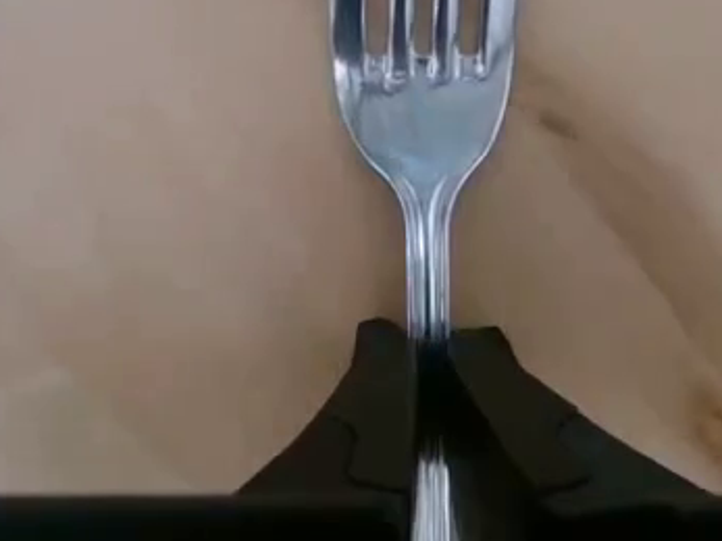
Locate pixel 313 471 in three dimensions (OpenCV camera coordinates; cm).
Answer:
(-0.4, 1.8, 6.1)

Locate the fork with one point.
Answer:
(423, 86)

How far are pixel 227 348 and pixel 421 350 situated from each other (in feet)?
0.093

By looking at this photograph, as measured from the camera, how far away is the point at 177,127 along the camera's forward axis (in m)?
0.097

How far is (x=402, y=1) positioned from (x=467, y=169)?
0.026 meters

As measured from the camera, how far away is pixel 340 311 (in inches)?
3.92

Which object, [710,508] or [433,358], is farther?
[433,358]

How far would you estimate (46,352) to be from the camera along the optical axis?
0.101m

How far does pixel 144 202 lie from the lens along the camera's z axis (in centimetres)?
9.8

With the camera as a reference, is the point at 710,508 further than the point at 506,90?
No

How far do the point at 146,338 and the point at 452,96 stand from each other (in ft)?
0.186

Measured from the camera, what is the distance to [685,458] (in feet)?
0.332

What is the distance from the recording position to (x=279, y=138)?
0.317ft

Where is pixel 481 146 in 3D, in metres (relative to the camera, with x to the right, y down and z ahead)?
(0.017, -0.018, 0.096)

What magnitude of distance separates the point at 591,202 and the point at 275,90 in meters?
0.049

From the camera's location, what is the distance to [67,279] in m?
0.100

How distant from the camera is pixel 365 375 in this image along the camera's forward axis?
3.34 inches

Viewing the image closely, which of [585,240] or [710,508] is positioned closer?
[710,508]
